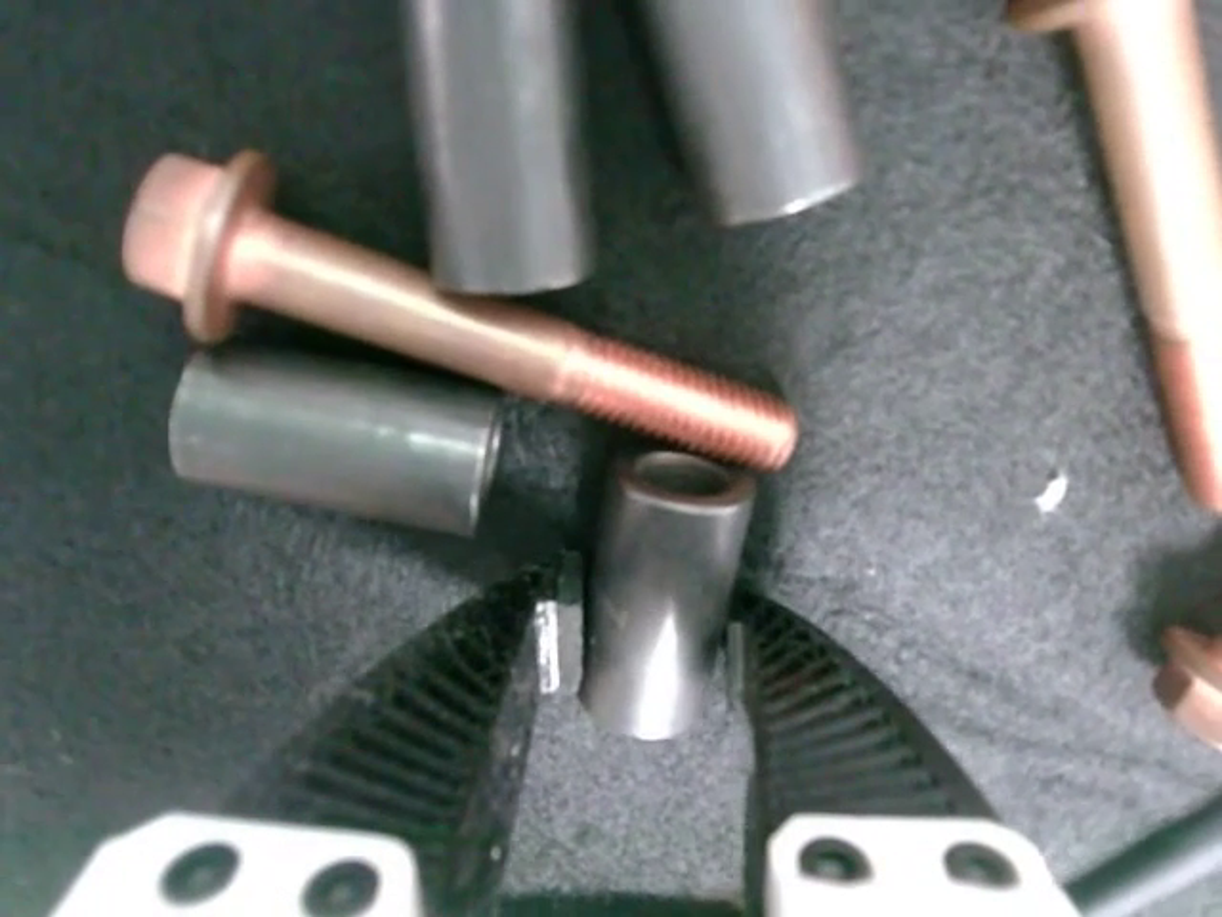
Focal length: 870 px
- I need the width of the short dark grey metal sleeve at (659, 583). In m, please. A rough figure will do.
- About 0.02 m.
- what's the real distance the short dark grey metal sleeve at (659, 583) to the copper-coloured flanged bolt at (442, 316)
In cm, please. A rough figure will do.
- About 5 cm.
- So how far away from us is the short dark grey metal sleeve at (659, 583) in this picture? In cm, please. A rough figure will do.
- About 12 cm.
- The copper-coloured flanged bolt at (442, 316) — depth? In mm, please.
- About 118 mm.
